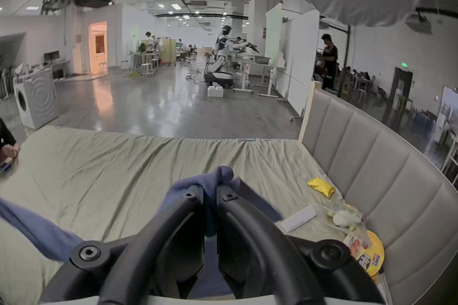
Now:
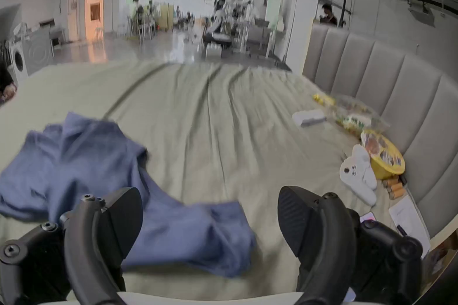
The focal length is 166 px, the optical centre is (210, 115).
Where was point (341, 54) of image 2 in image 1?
[343, 133]
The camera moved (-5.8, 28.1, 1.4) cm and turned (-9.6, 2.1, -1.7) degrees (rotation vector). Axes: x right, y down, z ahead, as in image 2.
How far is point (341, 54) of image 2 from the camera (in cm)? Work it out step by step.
In image 1: (343, 133)
Lens distortion: too large to triangulate
Estimated depth ≈ 58.3 cm
